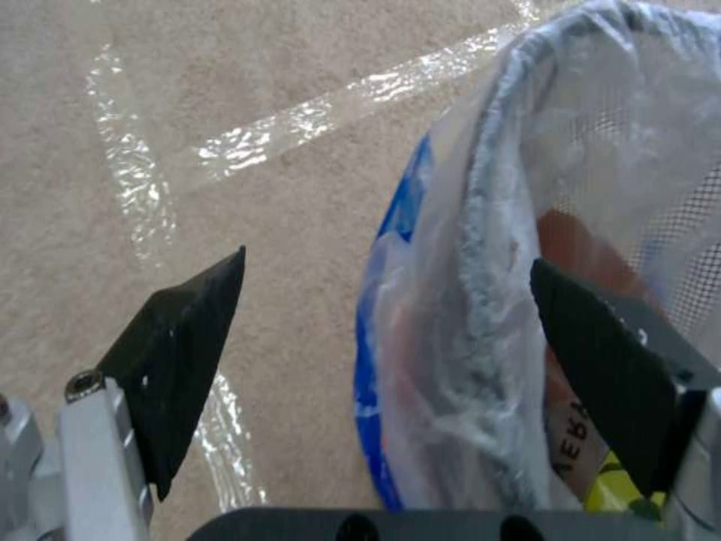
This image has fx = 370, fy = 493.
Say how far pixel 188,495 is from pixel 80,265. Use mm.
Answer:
181 millimeters
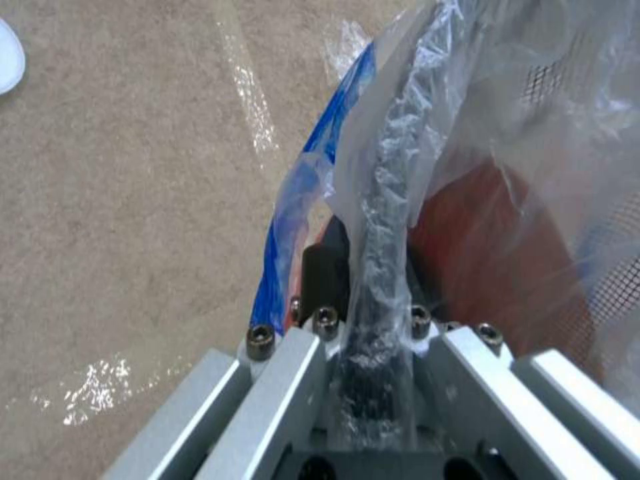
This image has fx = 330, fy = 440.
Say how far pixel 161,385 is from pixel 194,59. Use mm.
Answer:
369 millimeters
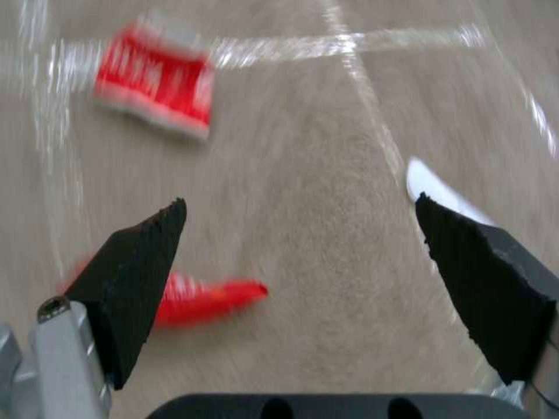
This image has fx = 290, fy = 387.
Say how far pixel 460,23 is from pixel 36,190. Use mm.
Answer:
1041 millimeters
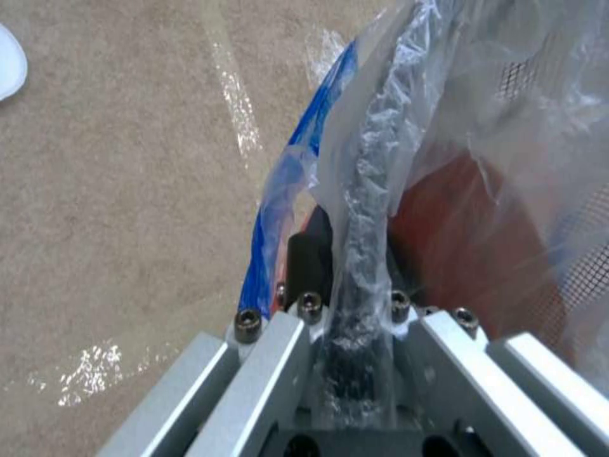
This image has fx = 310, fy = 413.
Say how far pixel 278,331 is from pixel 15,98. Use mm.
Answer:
535 millimeters
